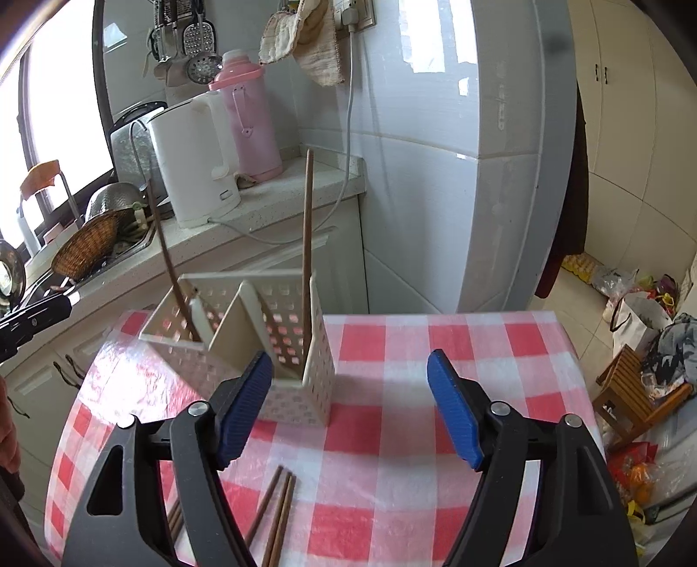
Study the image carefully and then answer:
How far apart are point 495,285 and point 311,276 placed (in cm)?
43.0

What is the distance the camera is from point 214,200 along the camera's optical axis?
45.8 centimetres

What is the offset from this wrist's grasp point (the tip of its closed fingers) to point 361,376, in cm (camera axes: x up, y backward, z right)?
(-6.7, -17.5, 1.2)

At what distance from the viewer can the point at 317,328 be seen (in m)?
0.23

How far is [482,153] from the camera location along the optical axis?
28.4 cm

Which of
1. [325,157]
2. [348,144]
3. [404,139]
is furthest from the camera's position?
[325,157]

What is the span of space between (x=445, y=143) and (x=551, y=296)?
1.50 m

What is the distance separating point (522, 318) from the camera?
1.099 ft

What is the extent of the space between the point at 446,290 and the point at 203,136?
0.54 m

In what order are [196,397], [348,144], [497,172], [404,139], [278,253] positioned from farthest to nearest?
[278,253], [348,144], [404,139], [497,172], [196,397]

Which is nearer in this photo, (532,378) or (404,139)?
(532,378)

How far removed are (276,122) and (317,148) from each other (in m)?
0.19

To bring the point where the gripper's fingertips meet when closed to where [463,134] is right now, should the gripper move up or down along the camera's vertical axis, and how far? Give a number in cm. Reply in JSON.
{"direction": "up", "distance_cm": 23.6}

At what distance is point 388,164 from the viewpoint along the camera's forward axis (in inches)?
18.10

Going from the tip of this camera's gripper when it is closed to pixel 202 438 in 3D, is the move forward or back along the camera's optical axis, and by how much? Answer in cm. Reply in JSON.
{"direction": "back", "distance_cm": 7.0}

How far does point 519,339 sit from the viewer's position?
31.0 centimetres

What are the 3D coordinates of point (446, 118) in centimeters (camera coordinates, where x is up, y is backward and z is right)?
(23.0, -29.6, 13.0)

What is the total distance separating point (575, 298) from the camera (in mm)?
1269

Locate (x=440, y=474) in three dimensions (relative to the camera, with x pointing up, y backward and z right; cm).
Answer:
(-18.0, -20.4, 8.7)

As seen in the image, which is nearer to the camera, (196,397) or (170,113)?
(196,397)

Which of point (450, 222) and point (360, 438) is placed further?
point (450, 222)

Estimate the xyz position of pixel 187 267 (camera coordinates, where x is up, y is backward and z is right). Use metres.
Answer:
(0.044, -0.484, -0.339)

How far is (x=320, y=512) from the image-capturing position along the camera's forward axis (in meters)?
0.19

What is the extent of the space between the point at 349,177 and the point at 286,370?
0.42 metres

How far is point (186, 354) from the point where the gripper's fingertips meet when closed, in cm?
14.3

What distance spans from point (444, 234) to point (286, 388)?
0.34 metres

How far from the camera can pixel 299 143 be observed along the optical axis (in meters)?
0.79
